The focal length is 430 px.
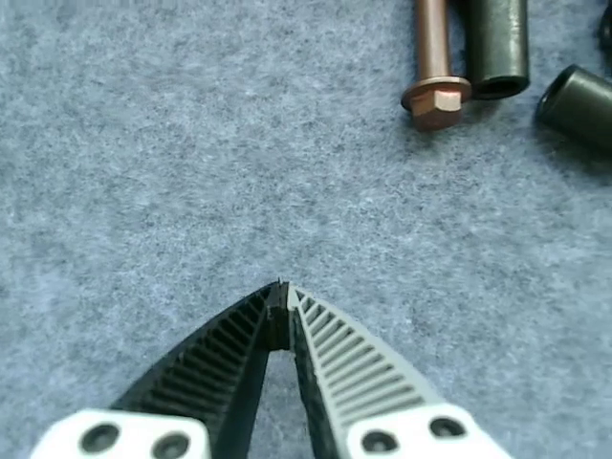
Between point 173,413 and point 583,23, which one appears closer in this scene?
point 173,413

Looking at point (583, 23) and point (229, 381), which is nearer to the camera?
point (229, 381)

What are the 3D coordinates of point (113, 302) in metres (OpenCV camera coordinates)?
(-0.055, 0.023, 0.128)

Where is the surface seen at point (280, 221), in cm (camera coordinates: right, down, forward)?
(-0.5, -0.1, 13.0)

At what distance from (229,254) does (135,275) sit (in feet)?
0.093

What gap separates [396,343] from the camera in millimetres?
126

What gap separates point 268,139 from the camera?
5.19 inches

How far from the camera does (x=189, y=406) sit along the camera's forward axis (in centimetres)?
8.1

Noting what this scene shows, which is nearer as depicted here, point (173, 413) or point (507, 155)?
point (173, 413)

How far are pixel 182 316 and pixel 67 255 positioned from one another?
3.9cm

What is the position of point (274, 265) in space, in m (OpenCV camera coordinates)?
(-0.007, 0.012, 0.129)

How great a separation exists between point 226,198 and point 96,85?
5.4 centimetres

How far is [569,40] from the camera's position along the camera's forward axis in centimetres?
13.2

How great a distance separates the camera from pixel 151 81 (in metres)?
0.134

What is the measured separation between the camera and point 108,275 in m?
0.129

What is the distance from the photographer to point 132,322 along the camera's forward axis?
12.7 centimetres

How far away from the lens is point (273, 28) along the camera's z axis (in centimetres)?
13.5

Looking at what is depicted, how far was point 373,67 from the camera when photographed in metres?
0.133

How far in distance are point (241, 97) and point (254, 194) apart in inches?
1.20

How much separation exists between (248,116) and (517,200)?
8.4 cm
